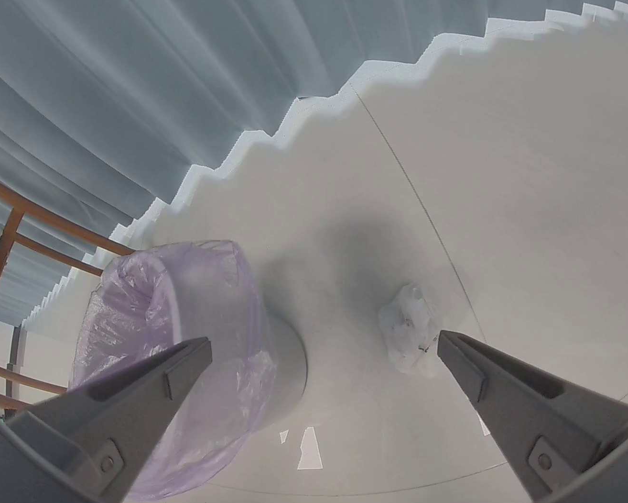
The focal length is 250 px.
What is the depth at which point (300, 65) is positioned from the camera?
18.26 inches

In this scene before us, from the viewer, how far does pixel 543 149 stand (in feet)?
0.963

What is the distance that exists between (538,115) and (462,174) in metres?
0.216

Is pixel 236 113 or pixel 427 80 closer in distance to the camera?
pixel 427 80

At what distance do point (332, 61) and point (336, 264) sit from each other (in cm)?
44.4

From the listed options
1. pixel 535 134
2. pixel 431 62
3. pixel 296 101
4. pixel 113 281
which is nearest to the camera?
pixel 113 281

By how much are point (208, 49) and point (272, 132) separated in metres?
0.241

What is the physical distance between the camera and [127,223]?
75.0cm

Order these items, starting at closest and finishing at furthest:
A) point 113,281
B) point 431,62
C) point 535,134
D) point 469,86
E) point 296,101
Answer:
1. point 113,281
2. point 535,134
3. point 469,86
4. point 431,62
5. point 296,101

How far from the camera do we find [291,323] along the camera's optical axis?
40.4 cm

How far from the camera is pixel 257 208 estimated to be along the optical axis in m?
0.539

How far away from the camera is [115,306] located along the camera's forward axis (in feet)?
0.871

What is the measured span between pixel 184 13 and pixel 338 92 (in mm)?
370

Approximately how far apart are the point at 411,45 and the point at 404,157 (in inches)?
10.99

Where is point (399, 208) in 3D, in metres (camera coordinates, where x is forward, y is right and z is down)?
(0.388, 0.141, -0.069)

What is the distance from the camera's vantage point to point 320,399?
0.339 metres

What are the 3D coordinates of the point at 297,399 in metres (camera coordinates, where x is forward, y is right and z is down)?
(0.339, -0.026, 0.217)

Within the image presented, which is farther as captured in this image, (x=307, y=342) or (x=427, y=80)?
(x=427, y=80)

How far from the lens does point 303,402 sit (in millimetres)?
348

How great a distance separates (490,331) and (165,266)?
374mm

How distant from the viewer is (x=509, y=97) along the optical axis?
1.134 feet

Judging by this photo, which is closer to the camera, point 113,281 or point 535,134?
point 113,281

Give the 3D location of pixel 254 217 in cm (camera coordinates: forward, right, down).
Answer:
(53.3, -13.1, -7.3)
